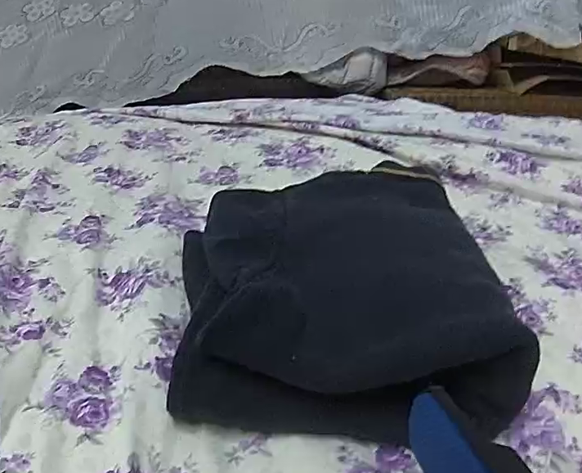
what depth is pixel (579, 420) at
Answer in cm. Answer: Pixel (579, 420) sits about 20.5 cm away.
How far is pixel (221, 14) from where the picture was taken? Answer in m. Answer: It's about 0.667 m away.
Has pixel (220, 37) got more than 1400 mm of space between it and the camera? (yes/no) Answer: no
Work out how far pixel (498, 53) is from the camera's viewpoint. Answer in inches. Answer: The camera is 26.8 in from pixel (498, 53).
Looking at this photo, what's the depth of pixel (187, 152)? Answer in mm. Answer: I'd estimate 520 mm.
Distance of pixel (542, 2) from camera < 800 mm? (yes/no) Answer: yes
